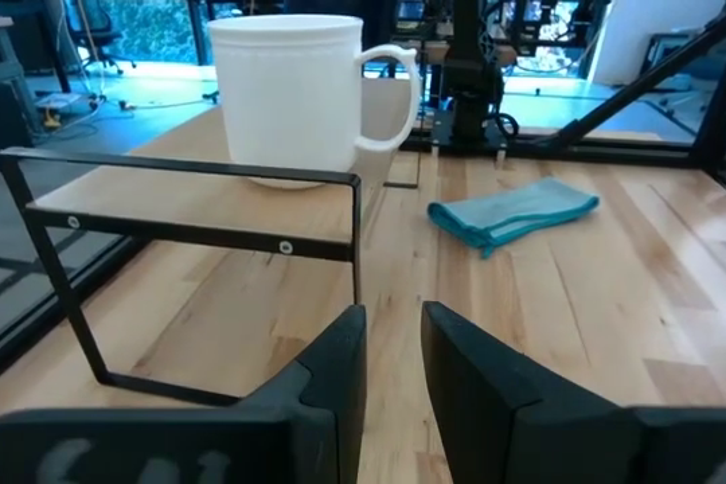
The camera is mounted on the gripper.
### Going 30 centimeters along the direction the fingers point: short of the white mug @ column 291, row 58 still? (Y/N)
N.

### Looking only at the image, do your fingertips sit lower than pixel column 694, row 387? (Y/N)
N.

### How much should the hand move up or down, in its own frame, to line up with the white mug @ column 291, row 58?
7.0 centimeters up.

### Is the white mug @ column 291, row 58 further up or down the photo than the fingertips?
Up.

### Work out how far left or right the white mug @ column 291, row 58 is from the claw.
4.1 centimeters left.

